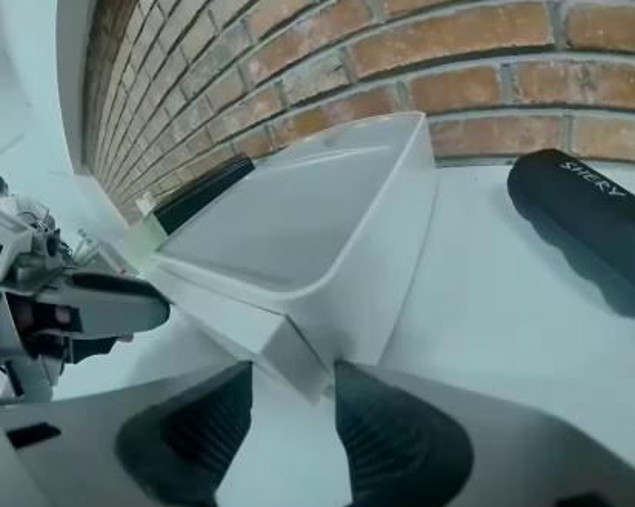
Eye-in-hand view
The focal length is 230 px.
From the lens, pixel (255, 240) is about 128 mm away.
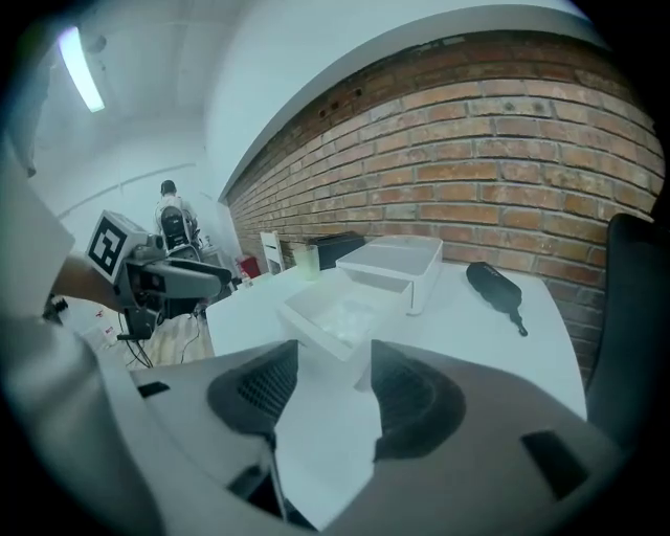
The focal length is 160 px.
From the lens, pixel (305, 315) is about 292 mm away.
